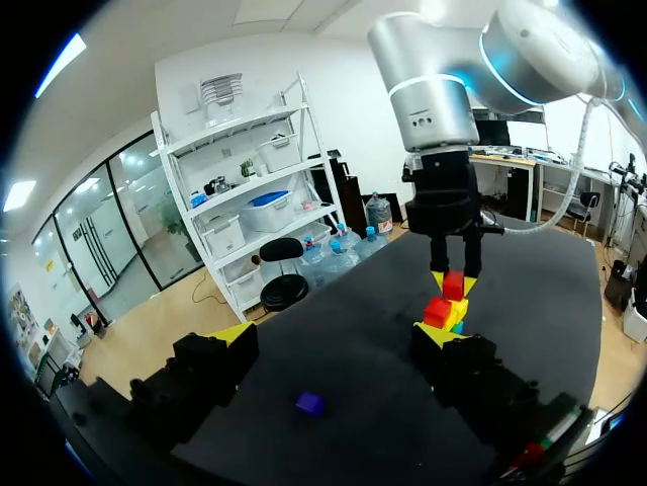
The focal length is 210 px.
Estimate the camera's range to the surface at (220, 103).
~3ft

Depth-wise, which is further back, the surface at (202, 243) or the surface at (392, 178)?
the surface at (392, 178)

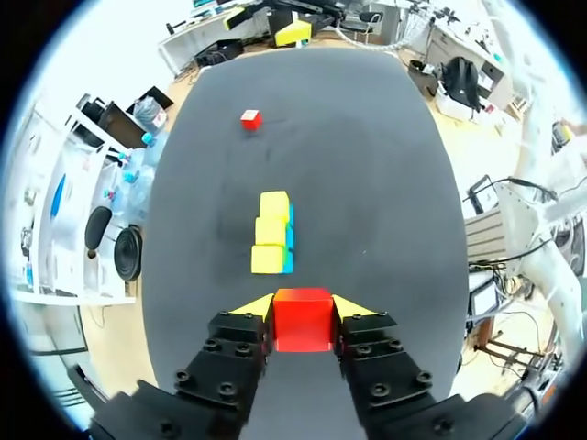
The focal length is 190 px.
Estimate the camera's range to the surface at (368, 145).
~1ft

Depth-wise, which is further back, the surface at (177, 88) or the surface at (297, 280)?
the surface at (177, 88)

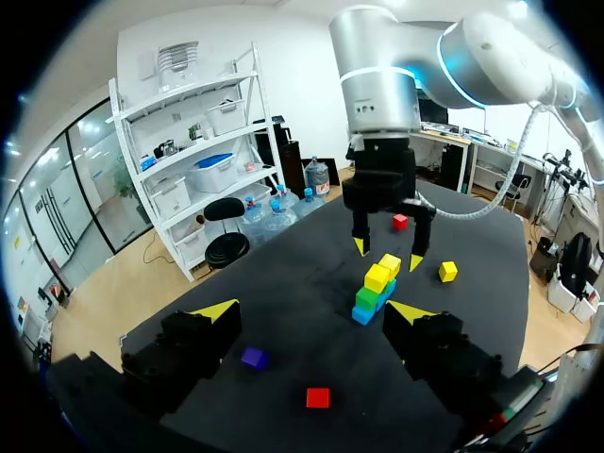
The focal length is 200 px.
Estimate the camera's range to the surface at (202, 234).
~5ft

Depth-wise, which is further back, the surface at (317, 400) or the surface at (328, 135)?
the surface at (328, 135)

